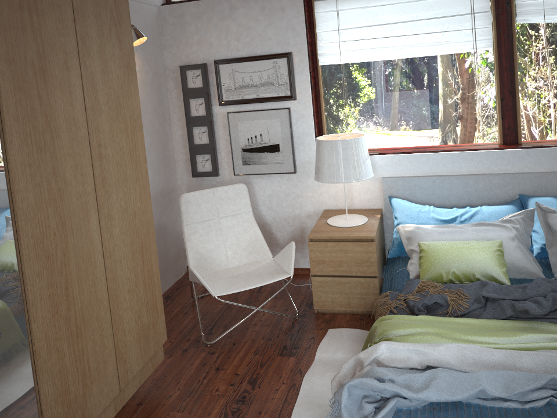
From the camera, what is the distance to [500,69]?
11.2ft

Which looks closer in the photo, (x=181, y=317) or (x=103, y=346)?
(x=103, y=346)

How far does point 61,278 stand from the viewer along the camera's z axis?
6.62 ft

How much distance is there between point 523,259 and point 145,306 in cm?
207

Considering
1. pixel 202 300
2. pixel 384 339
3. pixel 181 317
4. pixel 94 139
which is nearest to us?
pixel 94 139

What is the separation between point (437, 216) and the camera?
3.39 metres

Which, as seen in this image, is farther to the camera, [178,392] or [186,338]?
[186,338]

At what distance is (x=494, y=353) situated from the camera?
7.10 feet

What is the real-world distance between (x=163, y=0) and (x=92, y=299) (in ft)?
8.68

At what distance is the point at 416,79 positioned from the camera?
3.59 metres

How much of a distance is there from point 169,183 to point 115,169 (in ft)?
5.66

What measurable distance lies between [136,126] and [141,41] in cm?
126

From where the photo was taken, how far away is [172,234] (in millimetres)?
4105

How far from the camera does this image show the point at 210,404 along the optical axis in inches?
105

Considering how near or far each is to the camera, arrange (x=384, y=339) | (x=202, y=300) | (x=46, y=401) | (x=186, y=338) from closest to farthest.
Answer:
(x=46, y=401) → (x=384, y=339) → (x=186, y=338) → (x=202, y=300)

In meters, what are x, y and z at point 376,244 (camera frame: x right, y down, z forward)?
(0.62, 0.22, 3.28)

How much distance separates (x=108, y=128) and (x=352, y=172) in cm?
161

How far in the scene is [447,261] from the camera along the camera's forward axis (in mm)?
2921

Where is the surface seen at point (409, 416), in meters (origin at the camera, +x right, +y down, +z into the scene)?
(0.47, 0.73, 1.98)

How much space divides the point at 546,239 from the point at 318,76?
73.3 inches

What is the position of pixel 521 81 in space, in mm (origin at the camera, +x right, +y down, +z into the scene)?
(1683, -872, 3415)

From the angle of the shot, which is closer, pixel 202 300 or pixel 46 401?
pixel 46 401

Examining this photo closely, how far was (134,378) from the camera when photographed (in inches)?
102
